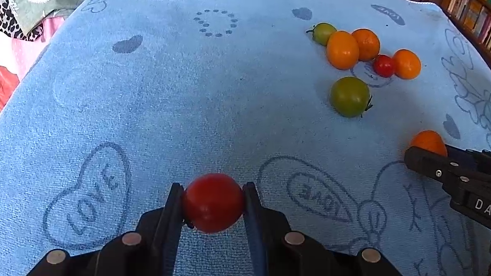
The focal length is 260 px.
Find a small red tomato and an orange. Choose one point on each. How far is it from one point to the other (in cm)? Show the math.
Small red tomato: pixel (214, 198), depth ~ 10.6 cm
Orange: pixel (341, 48), depth ~ 22.9 cm
Offset in the image plane ~ 16.9 cm
Depth offset = 22.9 - 10.6 = 12.3 cm
Straight-line distance = sqrt(offset in the image plane**2 + depth offset**2) = sqrt(16.9**2 + 12.3**2) = 20.9 cm
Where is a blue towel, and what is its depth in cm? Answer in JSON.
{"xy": [182, 72], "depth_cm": 22.6}
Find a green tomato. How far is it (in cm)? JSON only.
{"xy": [350, 95], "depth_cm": 18.6}
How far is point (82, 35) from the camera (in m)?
0.266
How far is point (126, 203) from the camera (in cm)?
14.8
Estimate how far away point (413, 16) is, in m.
0.370
